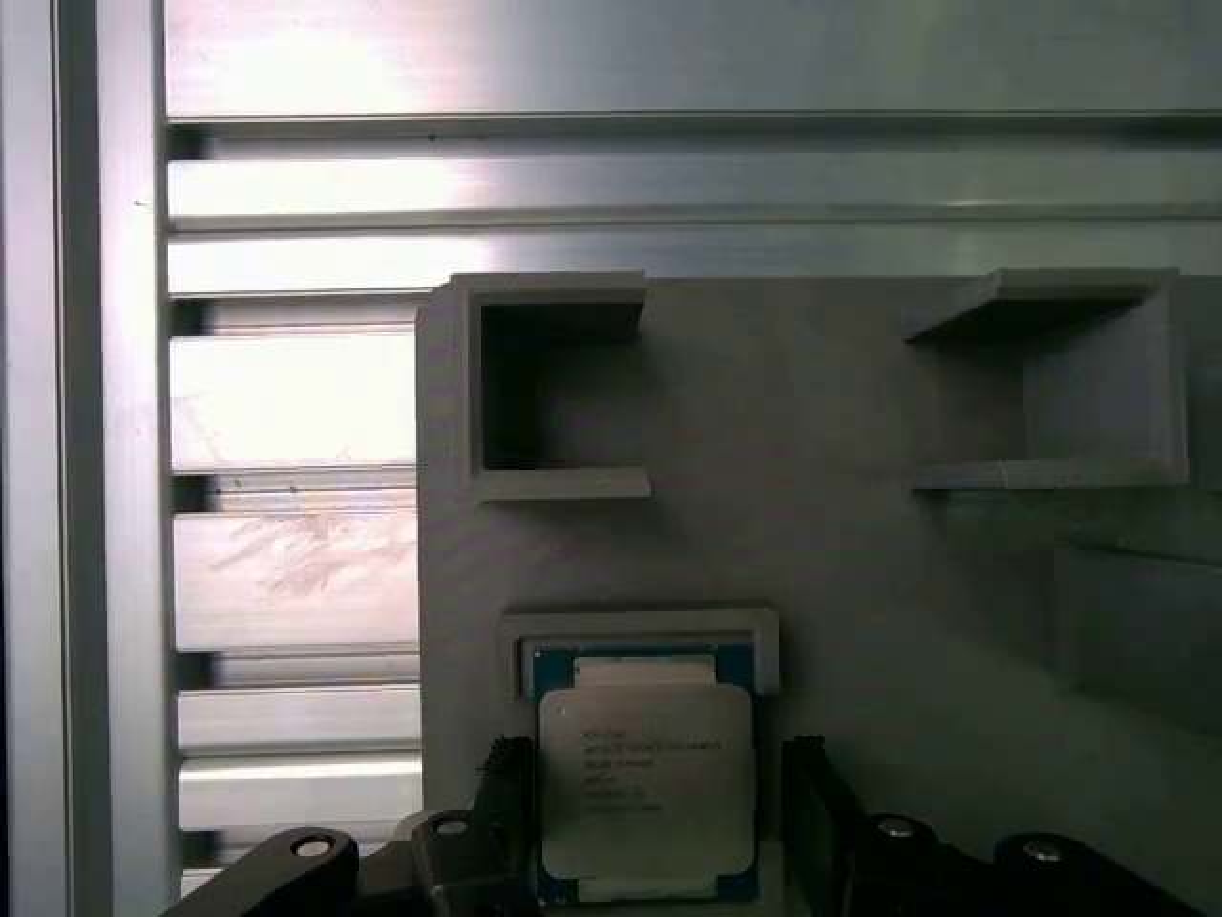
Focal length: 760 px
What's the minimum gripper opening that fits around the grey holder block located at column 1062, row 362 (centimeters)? The grey holder block located at column 1062, row 362 has a width of 4.7cm.
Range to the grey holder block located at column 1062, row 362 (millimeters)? In camera coordinates, the grey holder block located at column 1062, row 362 has a depth of 155mm.
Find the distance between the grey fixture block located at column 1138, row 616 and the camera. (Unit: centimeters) The grey fixture block located at column 1138, row 616 is at a depth of 14.7cm.
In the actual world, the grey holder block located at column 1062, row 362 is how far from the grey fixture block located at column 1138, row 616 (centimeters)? The Euclidean distance from the grey holder block located at column 1062, row 362 to the grey fixture block located at column 1138, row 616 measures 5.3cm.
